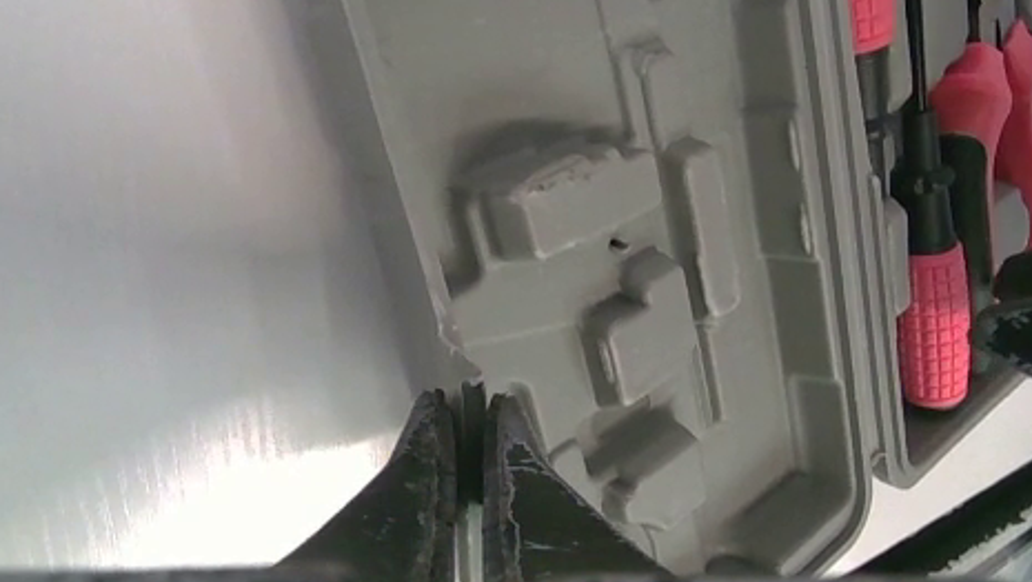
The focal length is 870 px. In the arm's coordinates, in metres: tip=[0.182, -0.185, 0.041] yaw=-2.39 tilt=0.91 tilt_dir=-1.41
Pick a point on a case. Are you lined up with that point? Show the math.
Case: pixel (584, 47)
Going straight down, the gripper lands at: (380, 381)
Offset right in the picture ~ 0.048 m
Offset up in the picture ~ 0.067 m
Picture right, in the arm's axes = (cos(yaw), sin(yaw)) = (cos(-2.39), sin(-2.39)) = (-0.731, -0.683)
Picture up, in the arm's axes = (-sin(yaw), cos(yaw)) = (0.683, -0.731)
Move = offset right * picture right + offset up * picture up = 0.048 * (-0.731, -0.683) + 0.067 * (0.683, -0.731) = (0.011, -0.082) m
Target = tip + move = (0.182, -0.185) + (0.011, -0.082) = (0.193, -0.267) m
Length of the move = sqrt(0.011**2 + (-0.082)**2) = 0.083 m
Lined up (within 0.02 m)? 0.083 >= 0.02, so no
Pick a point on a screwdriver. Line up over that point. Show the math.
Screwdriver: pixel (935, 354)
Going straight down, the gripper lands at: (380, 381)
Offset right in the picture ~ 0.182 m
Offset up in the picture ~ -0.016 m (measured parallel to the ground, though from here the point appears above the landing spot)
Picture right, in the arm's axes = (cos(yaw), sin(yaw)) = (cos(-2.39), sin(-2.39)) = (-0.731, -0.683)
Picture up, in the arm's axes = (-sin(yaw), cos(yaw)) = (0.683, -0.731)
Move = offset right * picture right + offset up * picture up = 0.182 * (-0.731, -0.683) + (-0.016) * (0.683, -0.731) = (-0.144, -0.113) m
Target = tip + move = (0.182, -0.185) + (-0.144, -0.113) = (0.038, -0.298) m
Length of the move = sqrt((-0.144)**2 + (-0.113)**2) = 0.183 m
Lined up before the move (within 0.02 m)? 0.183 >= 0.02, so no
